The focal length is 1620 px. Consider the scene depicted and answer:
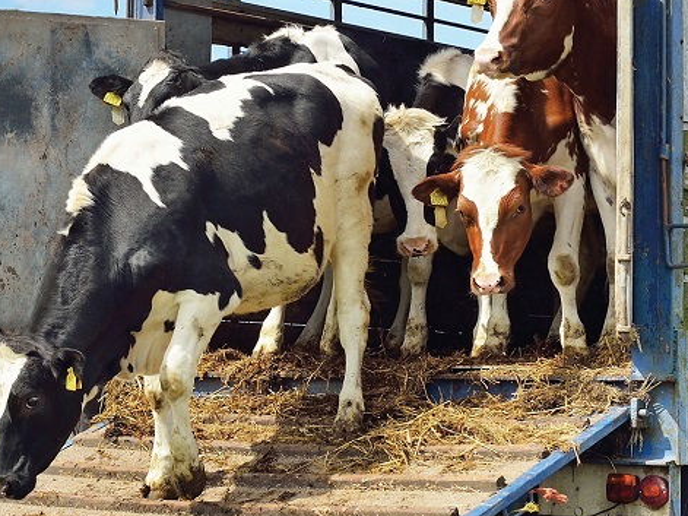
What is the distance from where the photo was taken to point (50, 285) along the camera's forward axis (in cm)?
738

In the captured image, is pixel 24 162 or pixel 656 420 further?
pixel 24 162

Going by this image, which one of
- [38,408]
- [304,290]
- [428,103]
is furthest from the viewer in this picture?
[428,103]

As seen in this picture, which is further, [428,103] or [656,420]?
[428,103]

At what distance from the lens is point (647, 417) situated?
731cm

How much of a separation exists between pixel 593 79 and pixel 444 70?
2100 mm

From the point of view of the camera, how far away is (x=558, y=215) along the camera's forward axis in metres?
8.65

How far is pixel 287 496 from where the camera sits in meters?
7.25

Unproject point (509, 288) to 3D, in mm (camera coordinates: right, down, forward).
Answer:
(809, 150, 8074)

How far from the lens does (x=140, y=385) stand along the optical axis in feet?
27.1

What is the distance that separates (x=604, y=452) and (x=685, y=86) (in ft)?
5.64

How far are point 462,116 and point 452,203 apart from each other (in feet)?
1.68

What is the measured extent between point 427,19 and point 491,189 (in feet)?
14.5

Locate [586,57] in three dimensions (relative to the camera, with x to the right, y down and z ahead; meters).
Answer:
(1.25, -1.04, 8.49)

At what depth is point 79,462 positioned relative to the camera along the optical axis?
27.0ft

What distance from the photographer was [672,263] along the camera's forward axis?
24.2 ft

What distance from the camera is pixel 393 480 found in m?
7.11

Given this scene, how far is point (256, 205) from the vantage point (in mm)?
7979

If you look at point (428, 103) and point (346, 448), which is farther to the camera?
point (428, 103)

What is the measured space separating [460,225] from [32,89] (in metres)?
2.64

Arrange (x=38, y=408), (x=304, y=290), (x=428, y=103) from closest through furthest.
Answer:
(x=38, y=408) < (x=304, y=290) < (x=428, y=103)

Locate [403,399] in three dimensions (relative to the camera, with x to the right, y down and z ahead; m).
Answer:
(0.29, 0.69, 7.95)

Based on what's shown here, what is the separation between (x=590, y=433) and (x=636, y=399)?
0.33 m
